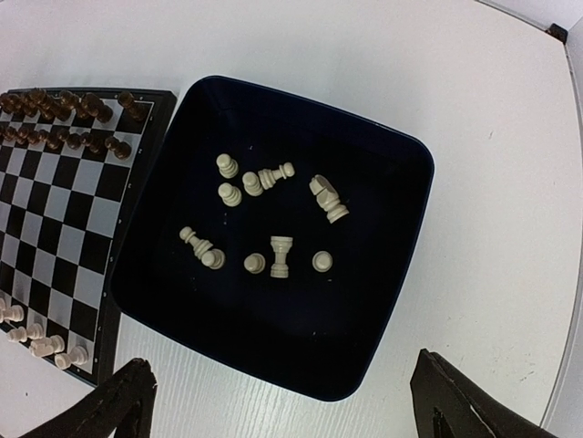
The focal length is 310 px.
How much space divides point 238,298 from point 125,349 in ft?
0.393

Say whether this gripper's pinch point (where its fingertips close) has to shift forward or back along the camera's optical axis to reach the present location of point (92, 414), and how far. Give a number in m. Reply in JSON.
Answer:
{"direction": "back", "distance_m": 0.037}

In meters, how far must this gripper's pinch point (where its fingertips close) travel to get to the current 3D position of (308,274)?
0.149

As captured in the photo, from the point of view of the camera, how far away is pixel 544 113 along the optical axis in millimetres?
248

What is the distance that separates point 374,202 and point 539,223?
0.175m

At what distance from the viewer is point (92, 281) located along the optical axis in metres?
0.237

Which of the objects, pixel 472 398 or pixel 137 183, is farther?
pixel 137 183

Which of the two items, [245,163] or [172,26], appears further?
[172,26]

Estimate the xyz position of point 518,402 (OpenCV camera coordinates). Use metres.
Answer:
(0.227, 0.178, 0.209)

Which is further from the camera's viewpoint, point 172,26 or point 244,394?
point 172,26

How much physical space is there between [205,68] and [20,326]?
309 millimetres

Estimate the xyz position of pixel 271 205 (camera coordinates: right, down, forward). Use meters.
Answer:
(-0.011, -0.011, 0.250)

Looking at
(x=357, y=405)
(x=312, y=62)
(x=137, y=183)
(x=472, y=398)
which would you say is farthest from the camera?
(x=312, y=62)

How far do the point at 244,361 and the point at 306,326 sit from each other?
0.061 m

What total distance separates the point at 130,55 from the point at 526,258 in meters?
0.457

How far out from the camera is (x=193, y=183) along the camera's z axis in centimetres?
25.7

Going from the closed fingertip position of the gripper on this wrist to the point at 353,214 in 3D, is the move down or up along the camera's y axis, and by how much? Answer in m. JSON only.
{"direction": "up", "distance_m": 0.056}

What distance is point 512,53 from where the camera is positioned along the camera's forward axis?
0.856 feet

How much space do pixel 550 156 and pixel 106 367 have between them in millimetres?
484

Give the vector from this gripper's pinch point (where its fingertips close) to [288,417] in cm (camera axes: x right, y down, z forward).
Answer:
(0.3, 11.2, 13.2)

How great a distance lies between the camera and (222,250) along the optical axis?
0.248 metres

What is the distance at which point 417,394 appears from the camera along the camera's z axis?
87 mm

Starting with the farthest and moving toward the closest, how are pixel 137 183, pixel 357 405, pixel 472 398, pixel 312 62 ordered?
pixel 312 62
pixel 137 183
pixel 357 405
pixel 472 398

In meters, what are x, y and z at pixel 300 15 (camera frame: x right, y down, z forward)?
(0.016, -0.212, 0.280)

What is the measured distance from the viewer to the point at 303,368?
223 millimetres

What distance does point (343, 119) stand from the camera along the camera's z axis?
0.205m

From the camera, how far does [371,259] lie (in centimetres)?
23.9
